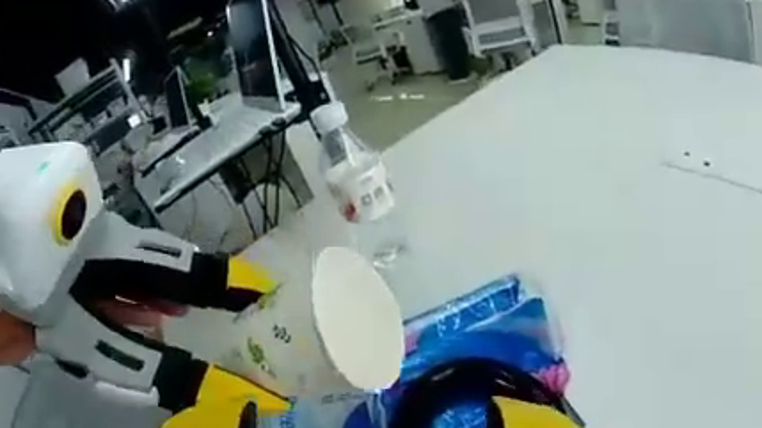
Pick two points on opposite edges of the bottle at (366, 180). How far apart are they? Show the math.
Actual span ≈ 5.5 cm
Edges: (332, 196), (385, 172)
Span in pixels = √((385 − 332)² + (196 − 172)²) = 58 px
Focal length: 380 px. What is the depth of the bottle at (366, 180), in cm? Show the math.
Distance from the camera = focal length × actual span ÷ span in pixels = 380 × 5.5 ÷ 58 = 36.0 cm
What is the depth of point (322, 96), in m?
0.670
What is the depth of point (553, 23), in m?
2.889
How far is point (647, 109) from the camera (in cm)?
45.4
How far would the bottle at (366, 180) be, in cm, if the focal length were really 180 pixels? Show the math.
Distance from the camera = focal length × actual span ÷ span in pixels = 180 × 5.5 ÷ 58 = 17.1 cm
